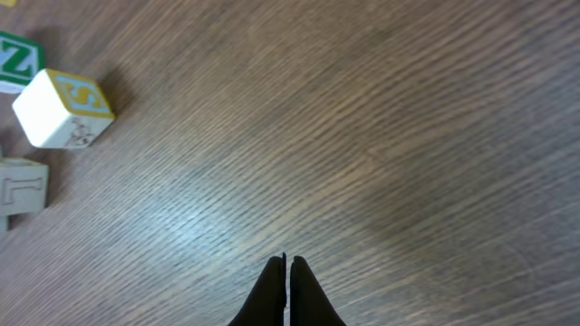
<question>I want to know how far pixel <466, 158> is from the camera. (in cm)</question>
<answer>11.6 cm</answer>
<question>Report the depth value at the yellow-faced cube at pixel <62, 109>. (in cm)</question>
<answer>14.8 cm</answer>
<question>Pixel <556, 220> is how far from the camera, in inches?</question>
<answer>4.2 in</answer>
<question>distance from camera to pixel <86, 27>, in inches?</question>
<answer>7.1 in</answer>
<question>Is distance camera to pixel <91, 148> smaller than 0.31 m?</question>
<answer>yes</answer>
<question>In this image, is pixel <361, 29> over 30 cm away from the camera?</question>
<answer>no</answer>
